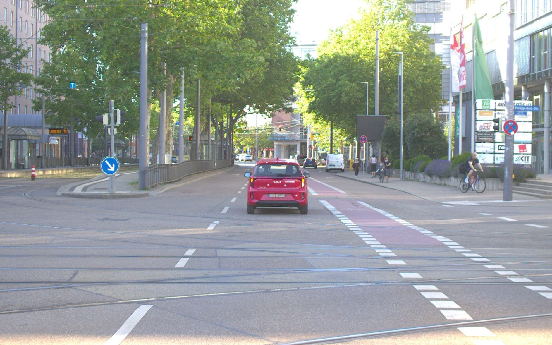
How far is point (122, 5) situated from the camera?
44452 mm

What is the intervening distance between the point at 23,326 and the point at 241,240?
31.7 ft

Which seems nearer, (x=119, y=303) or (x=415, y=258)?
(x=119, y=303)

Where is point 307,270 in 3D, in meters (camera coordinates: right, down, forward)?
(0.43, 1.34, 13.89)

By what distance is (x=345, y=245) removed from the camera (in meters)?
17.8

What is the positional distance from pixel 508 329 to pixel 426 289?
256 centimetres

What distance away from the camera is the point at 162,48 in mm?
44254

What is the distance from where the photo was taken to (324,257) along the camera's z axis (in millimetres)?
15622

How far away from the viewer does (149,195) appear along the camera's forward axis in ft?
115

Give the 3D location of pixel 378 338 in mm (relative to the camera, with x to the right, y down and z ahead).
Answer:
(888, 1433, 8714)

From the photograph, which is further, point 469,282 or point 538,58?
point 538,58

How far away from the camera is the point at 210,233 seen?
20095mm

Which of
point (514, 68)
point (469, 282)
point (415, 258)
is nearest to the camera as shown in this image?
point (469, 282)

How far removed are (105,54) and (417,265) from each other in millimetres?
29518

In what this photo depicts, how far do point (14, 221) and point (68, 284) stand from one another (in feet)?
36.2

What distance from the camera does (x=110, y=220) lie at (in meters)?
23.3

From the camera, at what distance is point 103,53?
42.0 meters

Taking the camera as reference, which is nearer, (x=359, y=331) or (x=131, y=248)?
(x=359, y=331)

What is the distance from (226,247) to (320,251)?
1.60 m

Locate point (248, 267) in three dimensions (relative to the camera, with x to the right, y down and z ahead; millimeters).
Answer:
(-388, 1318, 14001)

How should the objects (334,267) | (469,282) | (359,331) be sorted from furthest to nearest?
(334,267) → (469,282) → (359,331)

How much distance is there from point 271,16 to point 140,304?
2351 inches

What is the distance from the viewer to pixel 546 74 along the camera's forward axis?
64.8 m
